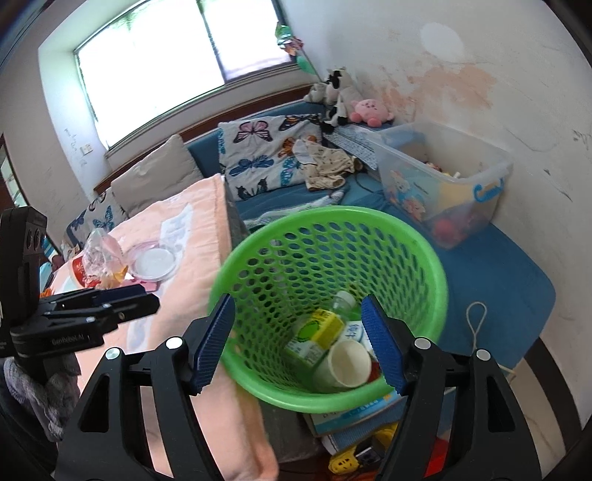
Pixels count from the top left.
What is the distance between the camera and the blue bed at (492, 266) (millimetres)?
Roughly 454 millimetres
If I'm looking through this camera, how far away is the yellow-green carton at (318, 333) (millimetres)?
Roughly 351 millimetres
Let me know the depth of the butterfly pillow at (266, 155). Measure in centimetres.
Roughly 115.8 centimetres
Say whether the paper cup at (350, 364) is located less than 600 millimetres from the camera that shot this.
Yes
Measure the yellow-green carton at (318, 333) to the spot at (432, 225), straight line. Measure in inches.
Roughly 18.0 inches
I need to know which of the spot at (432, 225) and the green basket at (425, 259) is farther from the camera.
The spot at (432, 225)
